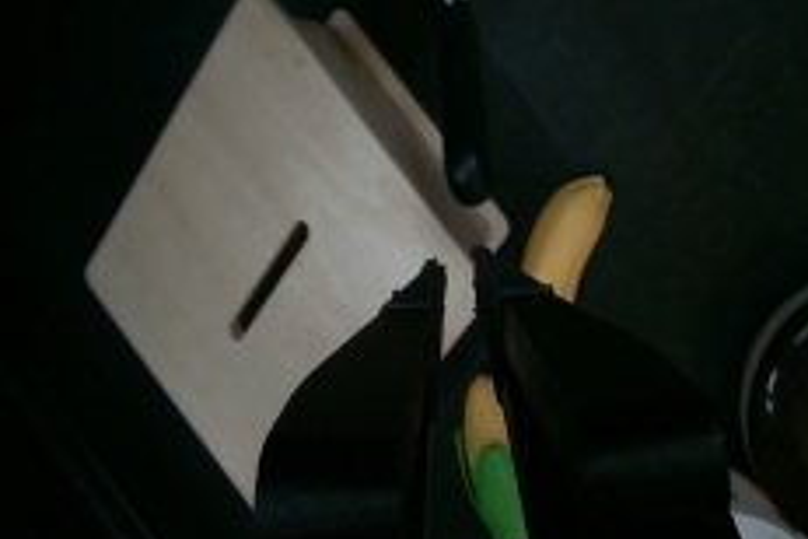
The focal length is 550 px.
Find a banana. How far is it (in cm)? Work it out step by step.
Position in the image: (568, 232)
Opposite edges: (539, 220), (595, 243)
Span in pixels = sqrt((595 - 539)**2 + (243 - 220)**2) = 61 px
True span ~ 3.2 cm
Distance from the camera = focal length * true span / span in pixels = 550 * 3.2 / 61 = 28.9 cm
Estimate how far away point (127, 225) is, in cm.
26.5
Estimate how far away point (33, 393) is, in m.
0.42
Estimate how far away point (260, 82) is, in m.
0.24
